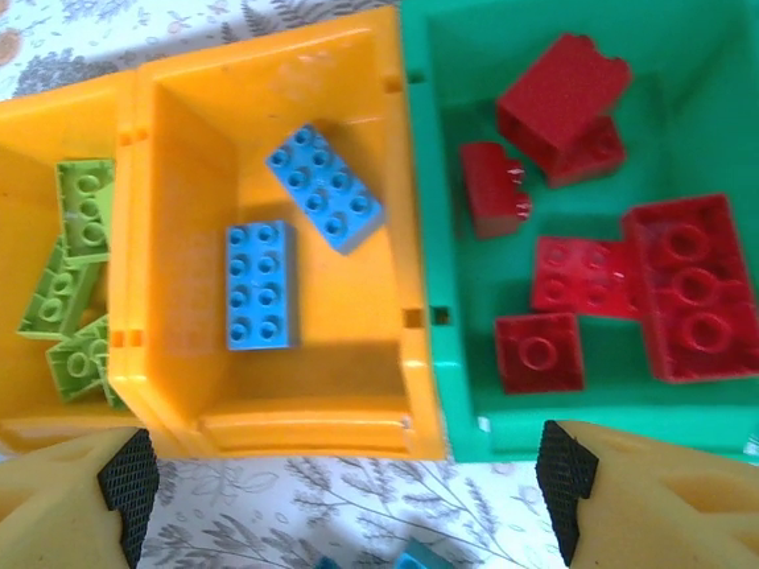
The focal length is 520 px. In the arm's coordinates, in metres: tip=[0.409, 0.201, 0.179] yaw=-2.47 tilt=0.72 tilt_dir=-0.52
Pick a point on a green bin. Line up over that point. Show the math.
Green bin: pixel (720, 94)
Where the gripper would land: (429, 407)
Gap right in the picture ≈ 0.111 m
Gap up in the picture ≈ 0.111 m
Picture right, in the arm's axes = (cos(yaw), sin(yaw)) = (cos(-2.47), sin(-2.47)) = (-0.783, -0.622)
Picture up, in the arm's axes = (-sin(yaw), cos(yaw)) = (0.622, -0.783)
Move = gap right × picture right + gap up × picture up = 0.111 × (-0.783, -0.622) + 0.111 × (0.622, -0.783) = (-0.018, -0.156) m
Goal = tip + move = (0.409, 0.201) + (-0.018, -0.156) = (0.391, 0.045) m
Distance to move = √((-0.018)² + (-0.156)²) = 0.157 m
Lined up already (within 0.02 m)? 0.157 ≥ 0.02, so no
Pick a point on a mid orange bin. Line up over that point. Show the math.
Mid orange bin: pixel (192, 200)
Where the gripper would land: (429, 407)
Gap right in the picture ≈ -0.110 m
Gap up in the picture ≈ 0.094 m
Picture right, in the arm's axes = (cos(yaw), sin(yaw)) = (cos(-2.47), sin(-2.47)) = (-0.783, -0.622)
Picture up, in the arm's axes = (-sin(yaw), cos(yaw)) = (0.622, -0.783)
Move = gap right × picture right + gap up × picture up = -0.110 × (-0.783, -0.622) + 0.094 × (0.622, -0.783) = (0.145, -0.005) m
Goal = tip + move = (0.409, 0.201) + (0.145, -0.005) = (0.554, 0.196) m
Distance to move = √(0.145² + (-0.005)²) = 0.145 m
Lined up already (within 0.02 m)? 0.145 ≥ 0.02, so no
